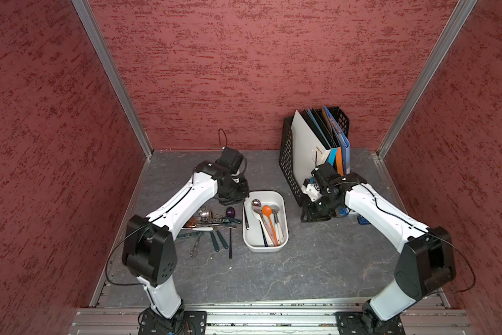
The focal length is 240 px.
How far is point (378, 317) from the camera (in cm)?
63.8
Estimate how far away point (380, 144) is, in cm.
122.9
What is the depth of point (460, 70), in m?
0.797
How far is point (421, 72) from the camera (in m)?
0.932
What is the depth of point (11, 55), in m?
0.556
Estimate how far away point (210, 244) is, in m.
0.922
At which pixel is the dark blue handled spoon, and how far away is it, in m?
(256, 203), 1.014 m
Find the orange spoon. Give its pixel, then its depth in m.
(266, 210), 0.996 m
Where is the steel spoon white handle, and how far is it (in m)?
(275, 208), 1.010 m
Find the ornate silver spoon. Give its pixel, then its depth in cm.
(194, 253), 89.7 cm
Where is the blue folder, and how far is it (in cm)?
(345, 145), 84.6 cm
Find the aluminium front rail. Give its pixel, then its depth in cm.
(97, 323), 76.7 cm
